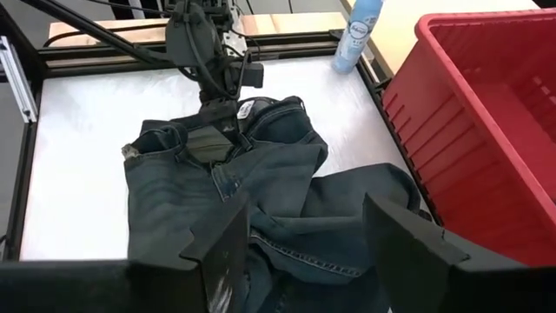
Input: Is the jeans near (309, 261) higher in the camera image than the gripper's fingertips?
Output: Nope.
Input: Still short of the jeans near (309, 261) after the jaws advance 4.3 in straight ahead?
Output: Yep.
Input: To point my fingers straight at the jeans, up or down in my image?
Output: down
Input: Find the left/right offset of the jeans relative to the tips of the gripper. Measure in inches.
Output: right by 1.3
